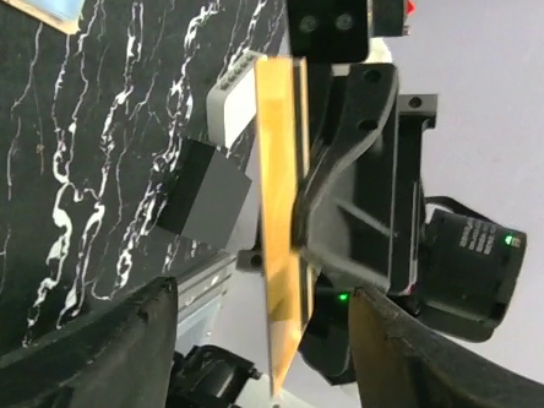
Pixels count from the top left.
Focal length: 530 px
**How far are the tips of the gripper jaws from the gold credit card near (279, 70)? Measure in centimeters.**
approx. 6.0 cm

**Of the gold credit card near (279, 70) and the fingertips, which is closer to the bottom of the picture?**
the fingertips

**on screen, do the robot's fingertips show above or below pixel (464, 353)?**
above

